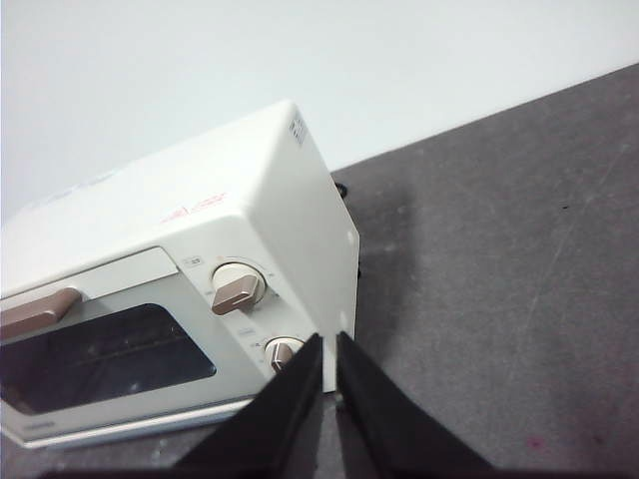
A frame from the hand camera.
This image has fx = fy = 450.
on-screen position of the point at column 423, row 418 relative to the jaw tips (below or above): Below.
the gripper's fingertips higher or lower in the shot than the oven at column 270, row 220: Lower.
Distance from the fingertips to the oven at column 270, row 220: 179 mm.
